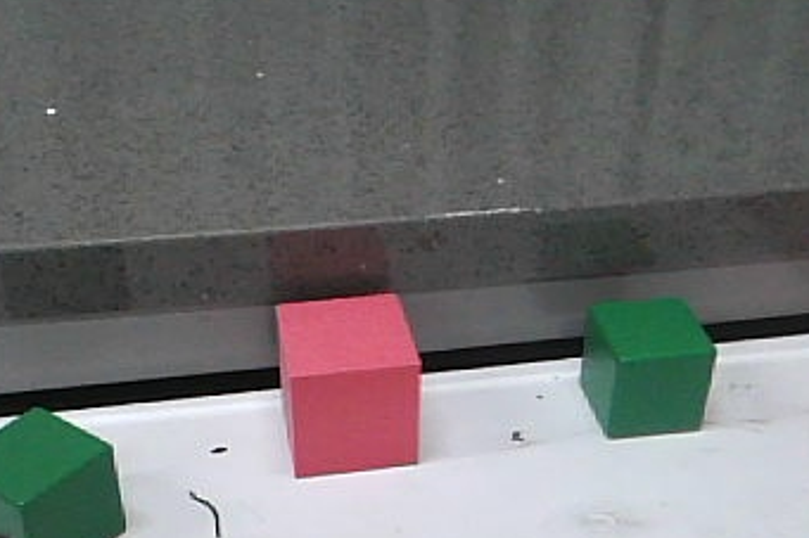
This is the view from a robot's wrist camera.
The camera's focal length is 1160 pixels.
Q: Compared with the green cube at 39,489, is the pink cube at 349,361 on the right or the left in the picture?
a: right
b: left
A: a
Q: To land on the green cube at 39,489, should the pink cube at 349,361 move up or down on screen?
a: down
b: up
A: a
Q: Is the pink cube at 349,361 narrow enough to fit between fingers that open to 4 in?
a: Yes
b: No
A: a
